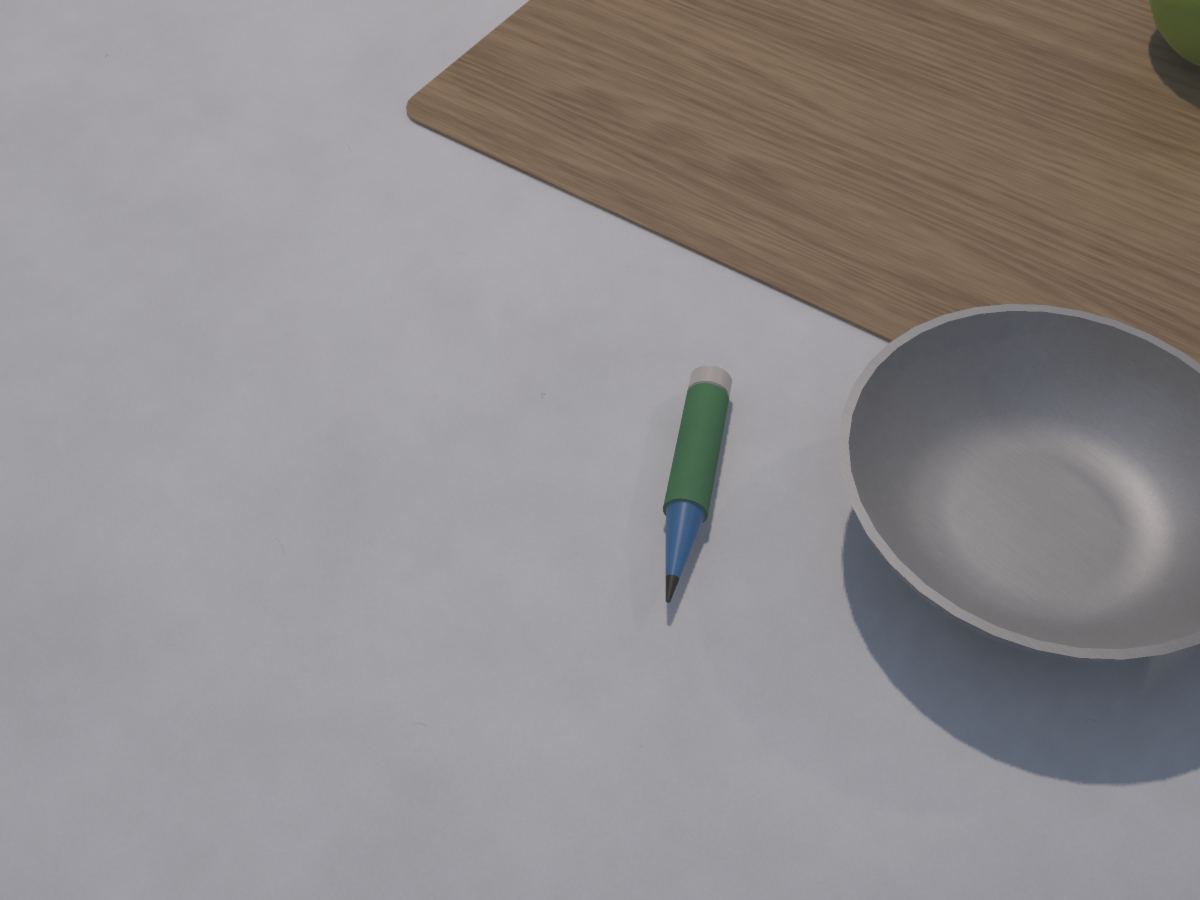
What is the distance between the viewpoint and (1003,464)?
1.370ft

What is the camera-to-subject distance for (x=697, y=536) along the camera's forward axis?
16.06 inches

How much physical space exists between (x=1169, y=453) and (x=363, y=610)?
0.824 ft

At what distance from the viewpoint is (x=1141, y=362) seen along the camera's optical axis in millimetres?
414

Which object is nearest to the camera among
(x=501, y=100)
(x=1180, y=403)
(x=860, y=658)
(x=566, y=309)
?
(x=860, y=658)

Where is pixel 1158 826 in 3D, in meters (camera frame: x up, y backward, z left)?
(-0.100, -0.351, -0.148)

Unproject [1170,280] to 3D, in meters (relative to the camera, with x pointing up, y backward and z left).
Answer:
(0.061, -0.473, -0.204)

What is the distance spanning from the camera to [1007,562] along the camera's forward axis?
15.56 inches

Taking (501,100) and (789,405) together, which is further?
(501,100)

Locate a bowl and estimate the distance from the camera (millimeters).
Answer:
(1035, 478), 414 millimeters

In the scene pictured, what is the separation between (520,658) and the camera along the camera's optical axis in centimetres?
38.2

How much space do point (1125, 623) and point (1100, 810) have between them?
0.054 meters

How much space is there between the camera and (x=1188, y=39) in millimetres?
522

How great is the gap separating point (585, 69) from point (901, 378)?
0.215 m

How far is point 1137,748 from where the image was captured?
365 mm

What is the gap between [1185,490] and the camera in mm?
402

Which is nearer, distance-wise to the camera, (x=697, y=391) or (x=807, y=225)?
(x=697, y=391)

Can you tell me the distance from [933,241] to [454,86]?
20.3 cm
